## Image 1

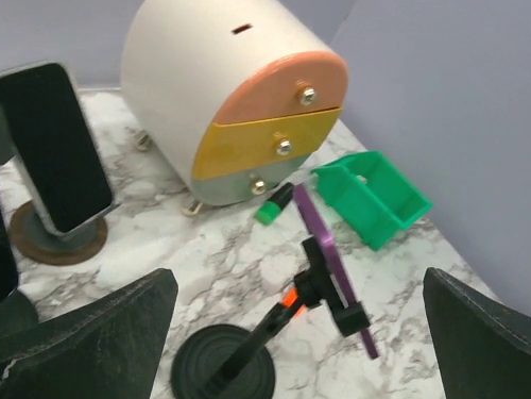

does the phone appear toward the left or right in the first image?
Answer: Left.
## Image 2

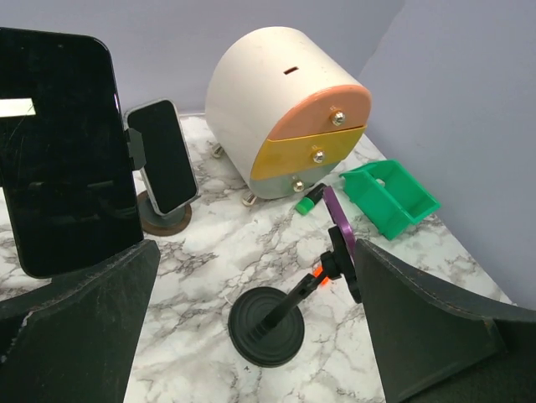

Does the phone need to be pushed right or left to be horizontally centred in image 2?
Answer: Right.
